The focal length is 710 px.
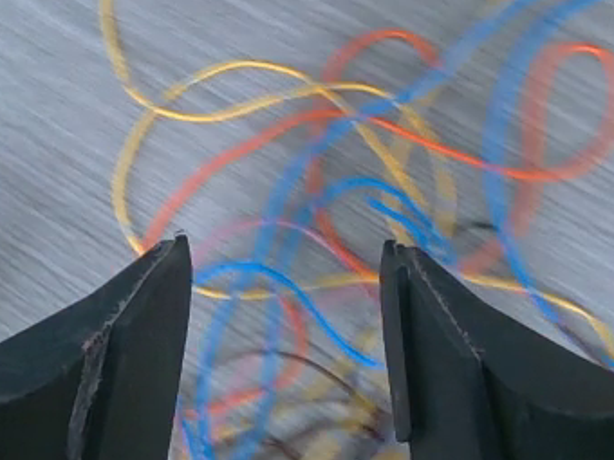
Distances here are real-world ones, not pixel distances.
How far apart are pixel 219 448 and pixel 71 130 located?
124mm

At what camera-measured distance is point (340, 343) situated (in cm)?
24.5

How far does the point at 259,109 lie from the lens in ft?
0.792

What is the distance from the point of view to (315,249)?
0.798 ft

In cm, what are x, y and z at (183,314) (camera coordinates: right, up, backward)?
(-2.4, -1.6, -14.0)

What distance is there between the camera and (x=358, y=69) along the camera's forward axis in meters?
0.236

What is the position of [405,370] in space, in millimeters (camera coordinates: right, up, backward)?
(18, -26, -134)

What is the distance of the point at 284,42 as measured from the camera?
0.238 m

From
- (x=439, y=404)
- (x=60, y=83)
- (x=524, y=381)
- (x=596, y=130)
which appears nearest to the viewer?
(x=524, y=381)

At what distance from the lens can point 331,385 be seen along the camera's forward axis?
246 mm

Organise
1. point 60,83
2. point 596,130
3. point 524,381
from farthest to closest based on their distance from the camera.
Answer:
point 60,83 → point 596,130 → point 524,381

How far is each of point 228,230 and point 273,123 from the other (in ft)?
0.132

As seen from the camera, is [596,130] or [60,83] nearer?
[596,130]

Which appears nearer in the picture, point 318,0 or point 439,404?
point 439,404

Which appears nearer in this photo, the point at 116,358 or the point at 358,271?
the point at 116,358

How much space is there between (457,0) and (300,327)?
0.401ft

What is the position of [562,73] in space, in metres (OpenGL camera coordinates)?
(0.084, 0.051, -0.228)

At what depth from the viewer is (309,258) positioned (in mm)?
244

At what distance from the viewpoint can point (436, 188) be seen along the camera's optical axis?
0.236 metres

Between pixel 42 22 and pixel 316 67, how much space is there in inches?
3.98

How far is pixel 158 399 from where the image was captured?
0.388 ft

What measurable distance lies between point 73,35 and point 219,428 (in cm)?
14.8

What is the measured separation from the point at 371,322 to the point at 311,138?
6.6cm
